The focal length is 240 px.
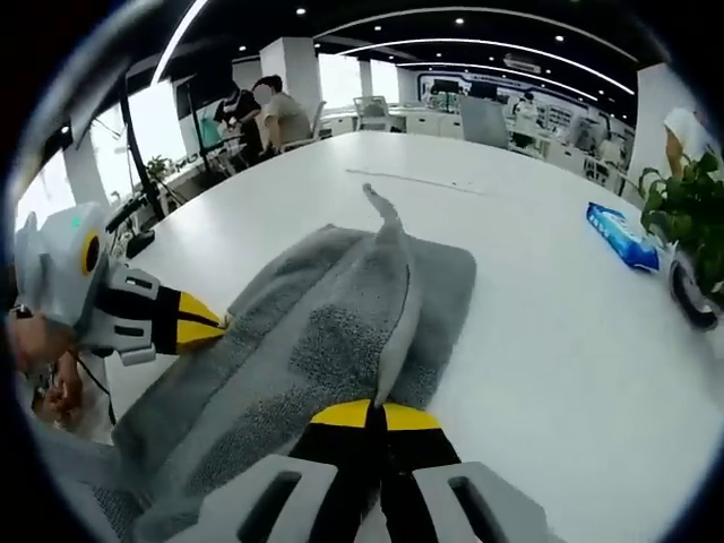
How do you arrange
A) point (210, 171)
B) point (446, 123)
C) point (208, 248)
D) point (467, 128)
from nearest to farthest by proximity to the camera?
point (208, 248) < point (467, 128) < point (210, 171) < point (446, 123)

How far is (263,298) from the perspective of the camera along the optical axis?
186mm

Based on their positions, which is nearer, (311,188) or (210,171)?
(311,188)

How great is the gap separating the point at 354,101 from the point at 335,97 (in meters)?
2.421

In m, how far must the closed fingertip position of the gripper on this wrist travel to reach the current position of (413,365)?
0.021

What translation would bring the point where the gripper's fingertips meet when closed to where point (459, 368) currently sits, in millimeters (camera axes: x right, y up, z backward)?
(48, 3, -19)

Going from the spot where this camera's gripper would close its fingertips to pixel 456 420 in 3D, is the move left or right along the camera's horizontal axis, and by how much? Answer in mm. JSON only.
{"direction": "right", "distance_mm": 40}

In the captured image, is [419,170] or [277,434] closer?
[277,434]

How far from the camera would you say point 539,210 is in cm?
31.6

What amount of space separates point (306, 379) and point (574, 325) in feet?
0.740

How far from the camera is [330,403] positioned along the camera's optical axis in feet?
0.402

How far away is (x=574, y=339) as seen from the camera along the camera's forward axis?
147 mm

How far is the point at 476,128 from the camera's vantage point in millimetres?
1157

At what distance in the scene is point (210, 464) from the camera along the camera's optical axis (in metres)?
0.091

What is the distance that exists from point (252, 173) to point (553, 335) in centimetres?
78.9

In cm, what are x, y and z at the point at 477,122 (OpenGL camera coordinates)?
(68.3, 107.6, -114.6)

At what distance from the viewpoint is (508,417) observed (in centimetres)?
11.6

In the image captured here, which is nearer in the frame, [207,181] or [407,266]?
[407,266]

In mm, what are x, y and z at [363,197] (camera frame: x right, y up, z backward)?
(-13, 145, -356)

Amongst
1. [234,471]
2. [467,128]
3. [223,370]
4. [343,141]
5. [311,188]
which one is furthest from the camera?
[467,128]

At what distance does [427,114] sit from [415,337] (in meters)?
2.808

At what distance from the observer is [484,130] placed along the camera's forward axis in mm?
1177

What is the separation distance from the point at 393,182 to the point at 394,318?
0.333 m

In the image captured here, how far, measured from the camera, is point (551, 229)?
10.77 inches

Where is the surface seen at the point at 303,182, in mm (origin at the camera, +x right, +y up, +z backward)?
(-142, 224, -449)

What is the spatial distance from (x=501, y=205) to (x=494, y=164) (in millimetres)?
307

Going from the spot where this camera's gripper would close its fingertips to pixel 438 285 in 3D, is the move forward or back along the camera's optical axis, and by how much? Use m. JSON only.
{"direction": "forward", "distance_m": 0.060}
